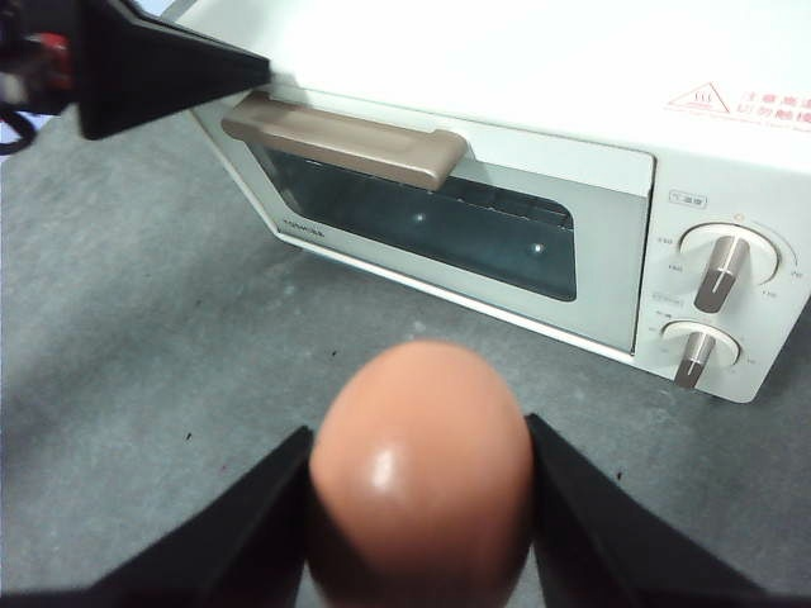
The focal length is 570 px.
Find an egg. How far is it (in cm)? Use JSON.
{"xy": [421, 459], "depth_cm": 9.4}
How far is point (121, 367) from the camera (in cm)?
48.1
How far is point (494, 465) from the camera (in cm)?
9.6
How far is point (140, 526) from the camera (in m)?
0.397
